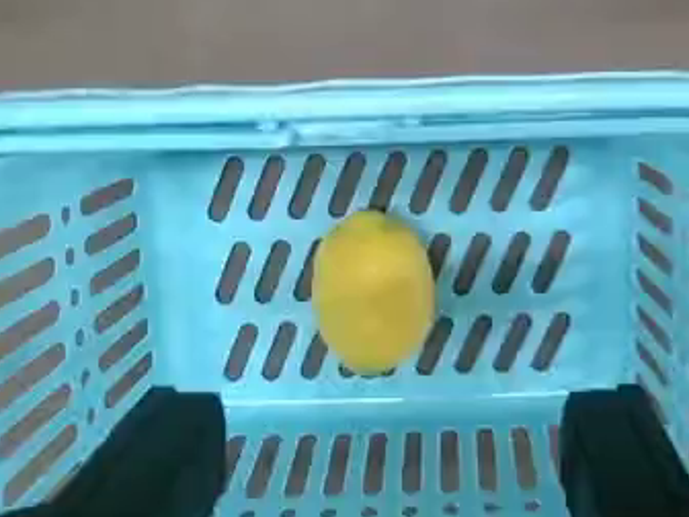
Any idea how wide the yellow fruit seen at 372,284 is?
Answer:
roughly 60 mm
